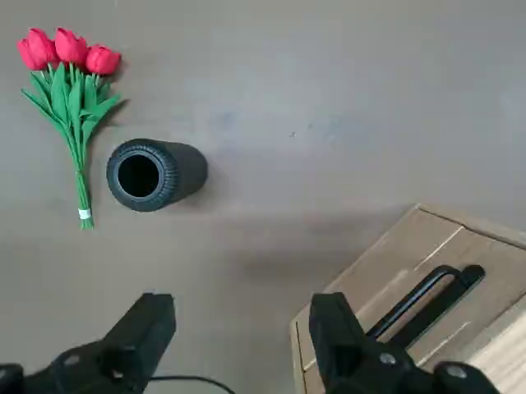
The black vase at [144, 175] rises twenty centimetres from the table.
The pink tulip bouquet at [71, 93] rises ten centimetres from the table.
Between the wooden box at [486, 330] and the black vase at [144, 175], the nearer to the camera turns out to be the wooden box.
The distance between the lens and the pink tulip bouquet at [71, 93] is fifty centimetres.
